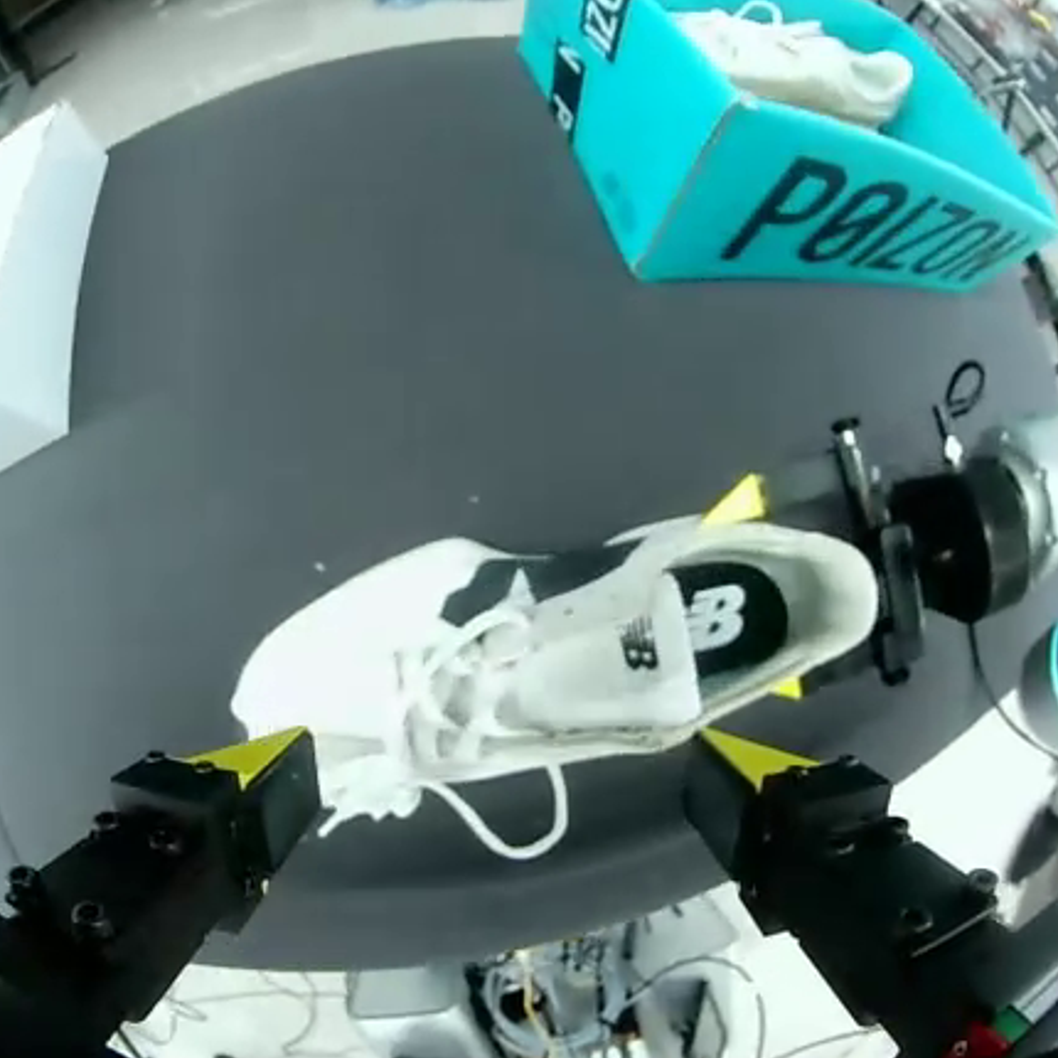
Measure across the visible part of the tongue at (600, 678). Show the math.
Actual span ≈ 4.2 cm
Endpoints: (589, 606), (609, 728)
Span in pixels = √((609 - 589)² + (728 - 606)²) = 124 px
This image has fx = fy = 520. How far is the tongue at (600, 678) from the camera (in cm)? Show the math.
Distance from the camera = focal length · actual span / span in pixels = 520 · 4.2 / 124 = 17.6 cm
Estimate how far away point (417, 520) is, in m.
0.270
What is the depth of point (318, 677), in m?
0.204
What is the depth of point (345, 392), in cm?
27.2
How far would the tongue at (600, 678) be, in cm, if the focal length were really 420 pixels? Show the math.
Distance from the camera = focal length · actual span / span in pixels = 420 · 4.2 / 124 = 14.2 cm
